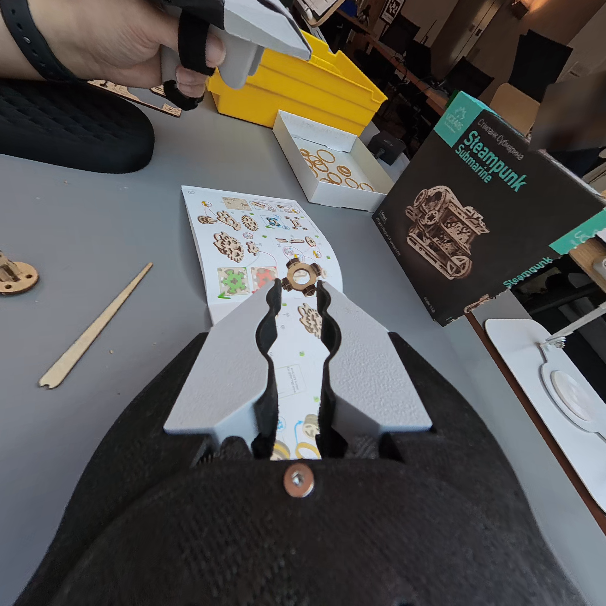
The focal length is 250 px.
<question>camera distance: the spot at <461, 63> less than the spot at <231, 137>? (yes/no)</question>
<answer>No.</answer>
<question>camera distance: the spot at <301, 114> less than the spot at <326, 530>? (yes/no)</question>
<answer>No.</answer>
<question>camera distance: the spot at <27, 280> less than the spot at <579, 60>? (yes/no)</question>
<answer>Yes.</answer>
<question>What depth does the camera see the spot at <476, 296> at?</question>
<answer>26.9 cm.</answer>
<question>How much distance lies between the spot at <326, 530> and the spot at <476, 296>, point to point?</question>
<answer>29.2 cm.</answer>
